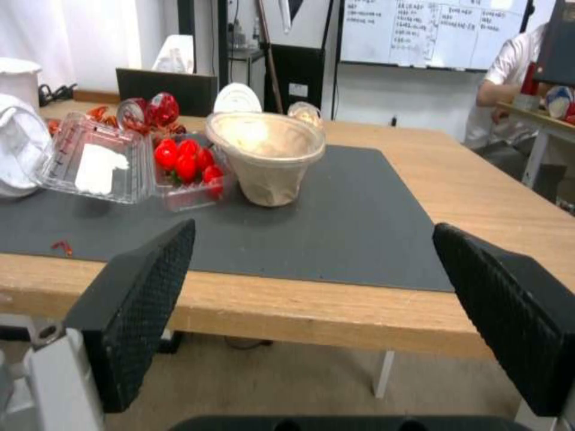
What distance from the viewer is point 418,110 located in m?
2.823

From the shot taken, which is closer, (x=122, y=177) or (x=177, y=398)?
(x=122, y=177)

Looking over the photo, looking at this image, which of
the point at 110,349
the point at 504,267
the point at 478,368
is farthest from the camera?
the point at 478,368

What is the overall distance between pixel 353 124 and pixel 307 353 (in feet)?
2.405

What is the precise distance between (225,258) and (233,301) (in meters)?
0.050

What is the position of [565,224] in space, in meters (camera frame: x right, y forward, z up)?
(0.345, 0.357, -0.007)

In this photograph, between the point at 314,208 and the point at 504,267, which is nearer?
the point at 504,267

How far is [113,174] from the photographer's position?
34.9 centimetres

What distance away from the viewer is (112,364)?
0.063m

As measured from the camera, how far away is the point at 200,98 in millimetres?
715

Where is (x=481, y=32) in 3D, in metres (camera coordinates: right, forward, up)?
(1.609, 2.373, 1.149)

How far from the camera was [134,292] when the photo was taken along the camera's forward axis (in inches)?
2.80

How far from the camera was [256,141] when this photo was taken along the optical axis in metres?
0.442

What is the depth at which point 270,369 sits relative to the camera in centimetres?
110.4

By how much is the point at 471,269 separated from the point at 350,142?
0.554 meters

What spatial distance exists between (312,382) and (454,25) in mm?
2431

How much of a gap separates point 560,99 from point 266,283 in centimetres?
139.2

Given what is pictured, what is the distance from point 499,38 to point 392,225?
2.872 metres

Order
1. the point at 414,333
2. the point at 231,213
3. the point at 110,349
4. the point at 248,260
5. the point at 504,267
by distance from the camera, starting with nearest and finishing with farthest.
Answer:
the point at 110,349 < the point at 504,267 < the point at 414,333 < the point at 248,260 < the point at 231,213

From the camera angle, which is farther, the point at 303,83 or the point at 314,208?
the point at 303,83

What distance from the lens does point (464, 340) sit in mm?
214

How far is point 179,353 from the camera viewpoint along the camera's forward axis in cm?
112.6

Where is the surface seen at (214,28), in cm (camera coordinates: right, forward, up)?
(-31.5, 124.3, 60.9)
